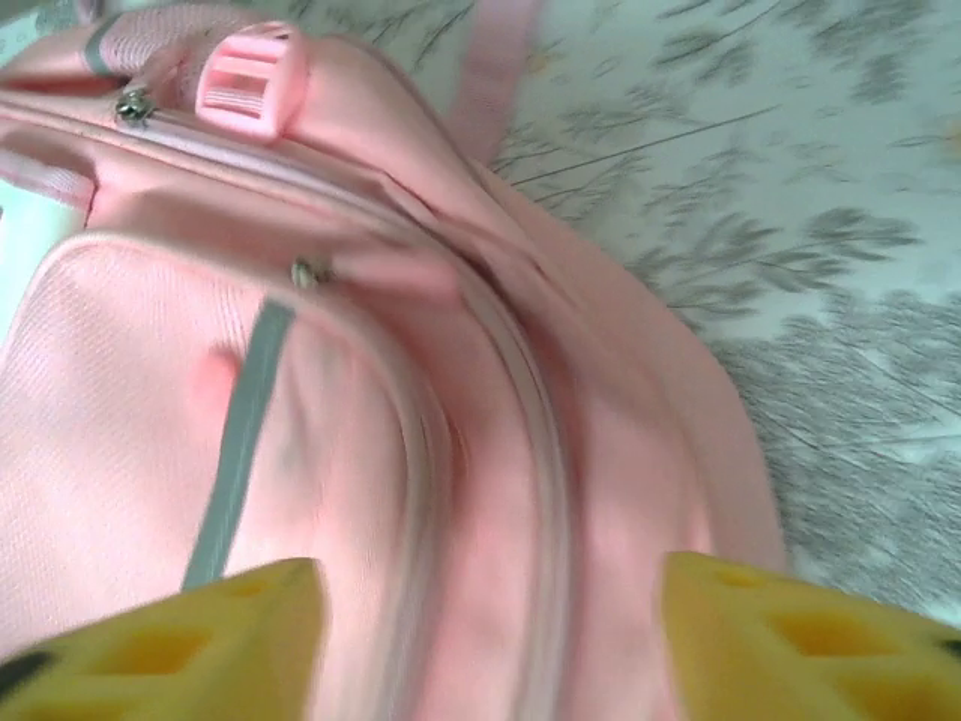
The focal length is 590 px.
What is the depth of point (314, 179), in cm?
17.7
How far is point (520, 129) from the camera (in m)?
0.24
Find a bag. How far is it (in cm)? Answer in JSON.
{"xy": [298, 337], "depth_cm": 15.7}
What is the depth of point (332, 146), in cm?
18.2
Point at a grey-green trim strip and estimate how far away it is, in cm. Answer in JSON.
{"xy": [256, 383], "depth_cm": 16.1}
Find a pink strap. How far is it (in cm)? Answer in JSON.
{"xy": [505, 23], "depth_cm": 24.6}
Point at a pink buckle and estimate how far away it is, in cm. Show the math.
Position in the image: (251, 89)
Edge pixels: (209, 60), (304, 93)
Apparent size = √((304 − 209)² + (93 − 60)²) = 101 px
Real size ≈ 3.0 cm
Depth = focal length × real size / apparent size = 590 × 3.0 / 101 = 17.5 cm
